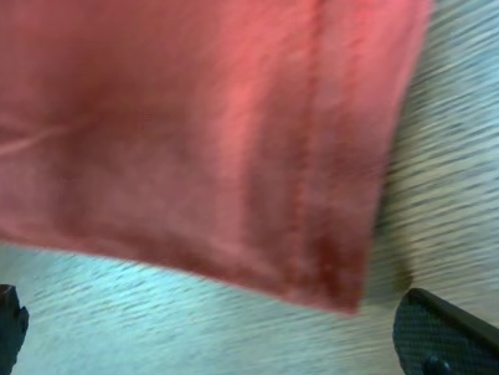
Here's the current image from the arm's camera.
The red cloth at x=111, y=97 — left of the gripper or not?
yes
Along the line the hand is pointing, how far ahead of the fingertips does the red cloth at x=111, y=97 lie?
Approx. 0.9 centimetres.
